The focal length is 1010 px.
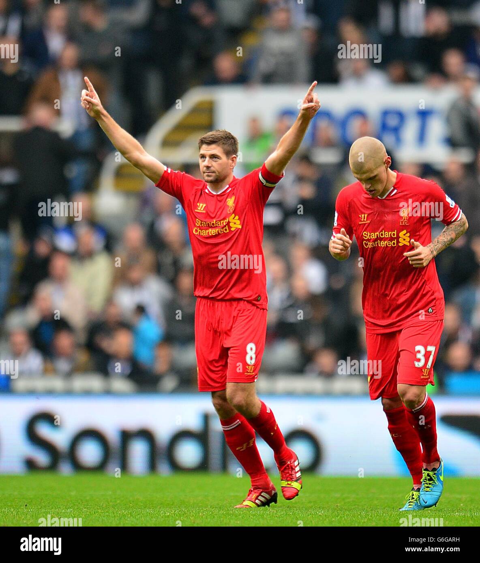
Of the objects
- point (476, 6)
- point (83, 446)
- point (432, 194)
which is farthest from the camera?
point (476, 6)

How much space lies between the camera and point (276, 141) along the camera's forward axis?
15.5 meters

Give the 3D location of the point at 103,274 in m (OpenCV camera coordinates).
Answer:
(-1.98, -0.10, 14.76)

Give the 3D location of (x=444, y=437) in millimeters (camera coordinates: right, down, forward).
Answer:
(2419, 1852, 12008)

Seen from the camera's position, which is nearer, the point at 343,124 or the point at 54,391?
the point at 54,391

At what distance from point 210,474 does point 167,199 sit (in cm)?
467

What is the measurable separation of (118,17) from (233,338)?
37.0 feet

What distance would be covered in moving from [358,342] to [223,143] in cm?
609

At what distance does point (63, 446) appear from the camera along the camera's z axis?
12312mm

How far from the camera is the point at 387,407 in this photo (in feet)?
27.3

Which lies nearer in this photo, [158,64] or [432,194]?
[432,194]

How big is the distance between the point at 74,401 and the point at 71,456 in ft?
2.21

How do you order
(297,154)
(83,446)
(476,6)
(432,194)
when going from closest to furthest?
(432,194)
(83,446)
(297,154)
(476,6)

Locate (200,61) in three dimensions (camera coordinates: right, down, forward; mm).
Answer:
(-670, -3768, 17359)

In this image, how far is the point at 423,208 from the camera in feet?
26.6

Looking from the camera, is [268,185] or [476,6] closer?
[268,185]

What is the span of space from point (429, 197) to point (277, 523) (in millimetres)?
2904

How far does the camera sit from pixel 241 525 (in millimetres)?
6801

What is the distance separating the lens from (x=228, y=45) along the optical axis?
57.8ft

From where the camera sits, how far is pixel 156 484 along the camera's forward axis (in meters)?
10.6

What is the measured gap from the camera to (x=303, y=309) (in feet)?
45.0

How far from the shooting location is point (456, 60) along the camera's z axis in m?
16.4

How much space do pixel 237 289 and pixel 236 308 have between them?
0.48ft
